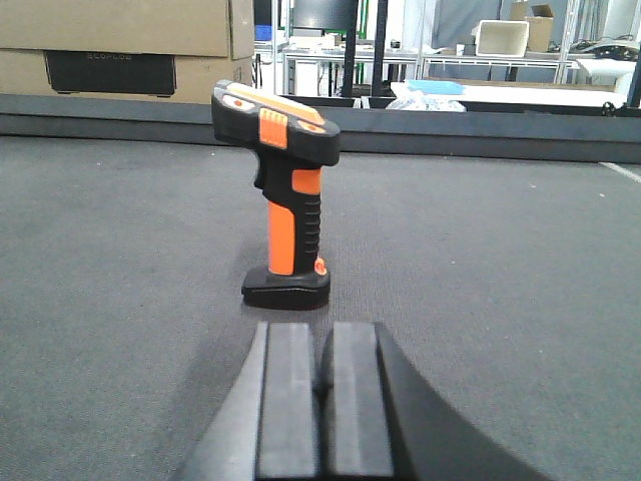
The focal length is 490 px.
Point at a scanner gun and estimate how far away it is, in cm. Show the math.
Position in the image: (284, 201)
Endpoints: (275, 95), (275, 307)
Apparent size = 307 - 95 = 212 px
True size: about 17.8 cm
Distance = focal length * true size / apparent size = 490 * 17.8 / 212 = 41.1 cm
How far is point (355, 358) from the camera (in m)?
0.098
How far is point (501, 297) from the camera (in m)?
0.461
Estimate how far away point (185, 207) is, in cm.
65.0
